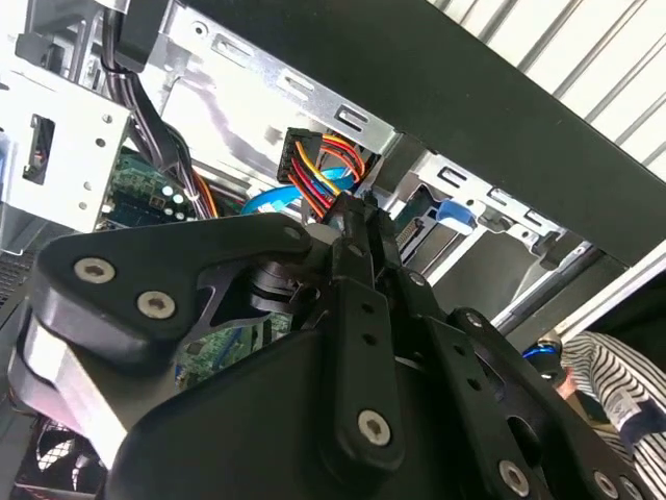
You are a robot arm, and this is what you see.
nearest to cam (pixel 264,228|the striped sleeve at 614,375): Pixel 264,228.
Euclidean pixel 219,133–pixel 238,151: 20 millimetres.
estimated depth of pixel 503,373: 103 millimetres.
